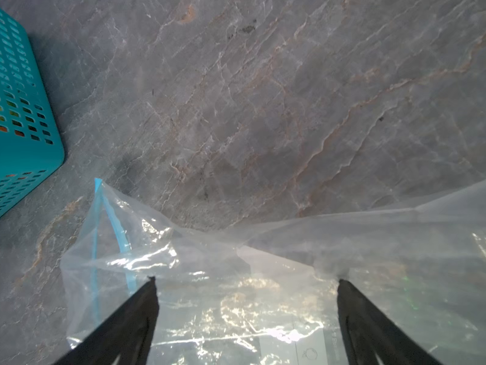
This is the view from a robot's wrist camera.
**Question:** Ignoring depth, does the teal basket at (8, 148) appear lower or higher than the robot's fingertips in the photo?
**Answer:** higher

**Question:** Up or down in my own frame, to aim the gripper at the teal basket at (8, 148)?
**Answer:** up

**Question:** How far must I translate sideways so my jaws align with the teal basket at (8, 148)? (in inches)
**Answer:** 8.6 left

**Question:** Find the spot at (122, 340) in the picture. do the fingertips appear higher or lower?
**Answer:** higher

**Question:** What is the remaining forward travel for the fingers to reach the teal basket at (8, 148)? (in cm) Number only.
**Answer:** 11.9

